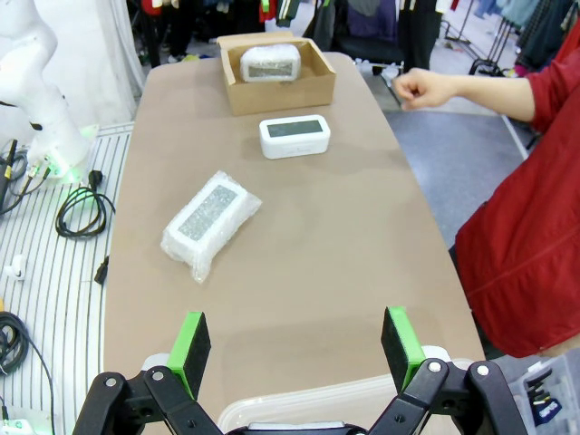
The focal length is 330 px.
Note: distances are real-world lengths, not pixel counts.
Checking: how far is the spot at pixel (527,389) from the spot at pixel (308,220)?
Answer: Straight line: 147.4 cm.
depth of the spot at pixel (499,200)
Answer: About 56.9 cm.
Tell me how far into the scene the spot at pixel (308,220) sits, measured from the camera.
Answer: Approximately 57.4 cm.
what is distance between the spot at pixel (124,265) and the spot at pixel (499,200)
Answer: Approximately 71.2 cm.
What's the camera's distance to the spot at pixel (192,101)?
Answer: 75.2 cm, roughly.
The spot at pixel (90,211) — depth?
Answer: Roughly 71.6 cm.
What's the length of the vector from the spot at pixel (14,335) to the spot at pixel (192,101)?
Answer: approx 69.7 cm
